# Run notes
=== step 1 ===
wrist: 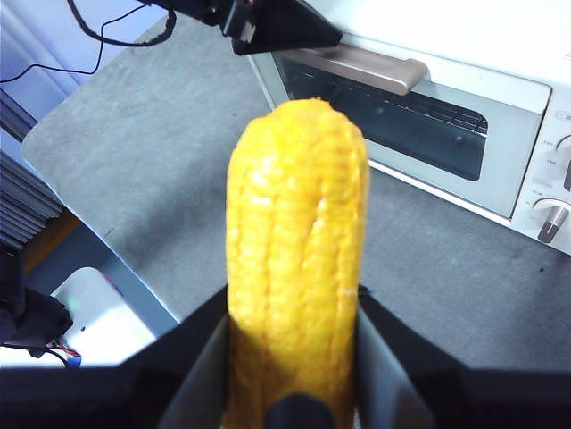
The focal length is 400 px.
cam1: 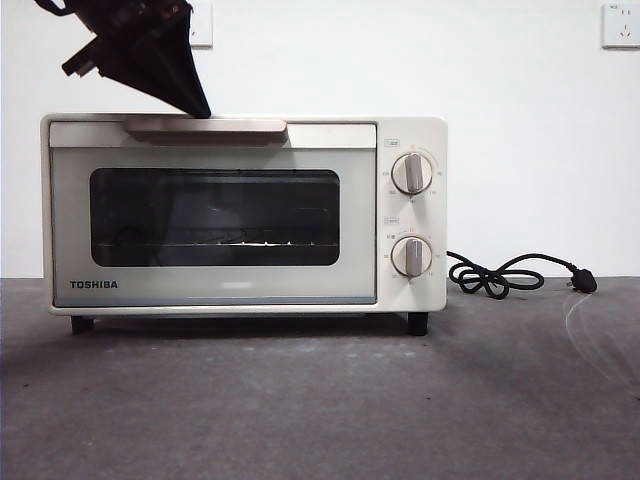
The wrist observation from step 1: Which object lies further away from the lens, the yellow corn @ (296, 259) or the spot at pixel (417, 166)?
the spot at pixel (417, 166)
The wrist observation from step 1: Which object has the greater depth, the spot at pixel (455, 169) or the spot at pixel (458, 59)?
the spot at pixel (455, 169)
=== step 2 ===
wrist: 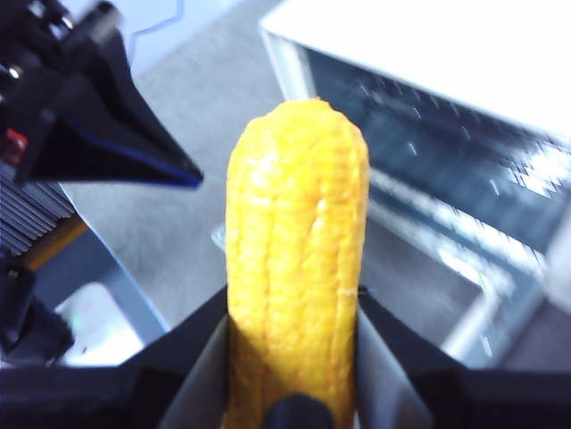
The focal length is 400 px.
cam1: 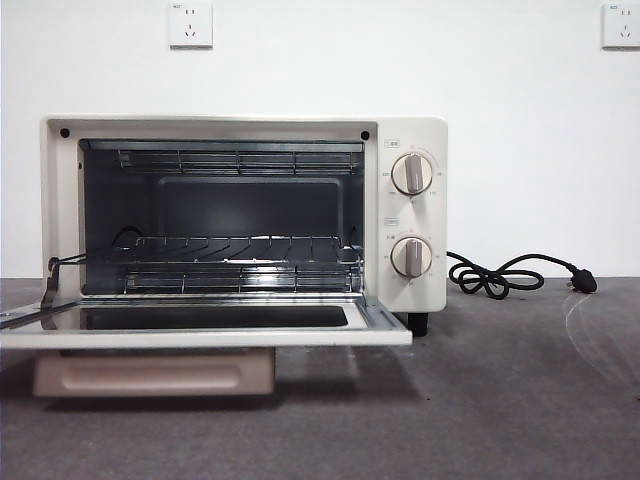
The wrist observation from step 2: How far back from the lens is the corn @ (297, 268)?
100 millimetres
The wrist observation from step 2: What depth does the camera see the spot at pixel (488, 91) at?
258 millimetres
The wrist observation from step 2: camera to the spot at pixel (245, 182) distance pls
100 millimetres
